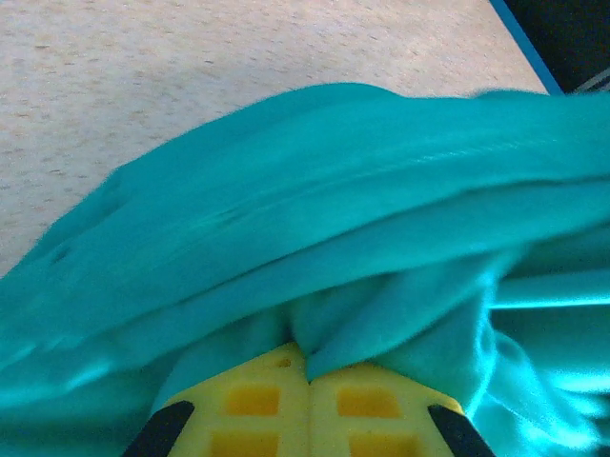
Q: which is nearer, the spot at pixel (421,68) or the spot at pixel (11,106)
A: spot at pixel (11,106)
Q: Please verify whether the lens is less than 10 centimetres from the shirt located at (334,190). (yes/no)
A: yes
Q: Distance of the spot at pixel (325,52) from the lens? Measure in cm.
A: 35.6
